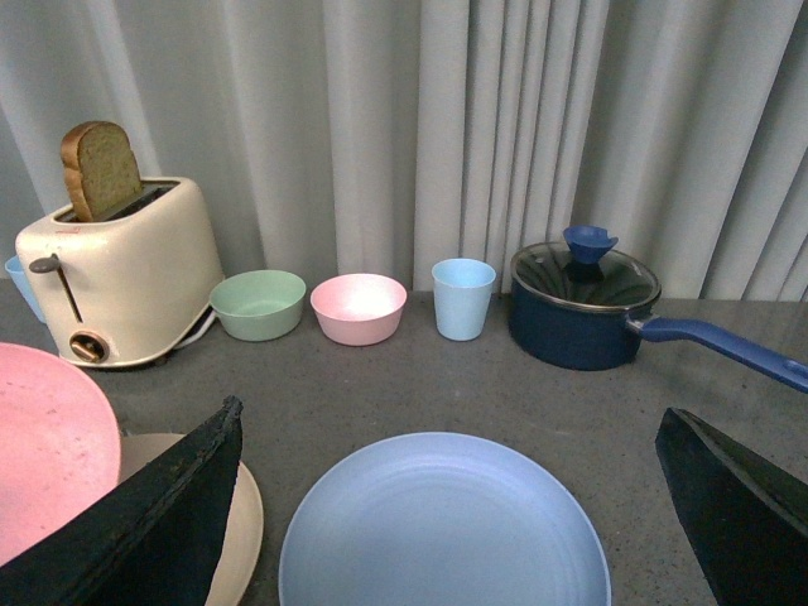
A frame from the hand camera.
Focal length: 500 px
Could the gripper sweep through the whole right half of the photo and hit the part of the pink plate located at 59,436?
no
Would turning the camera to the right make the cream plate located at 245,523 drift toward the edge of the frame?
yes
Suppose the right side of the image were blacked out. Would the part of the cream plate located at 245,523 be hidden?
no
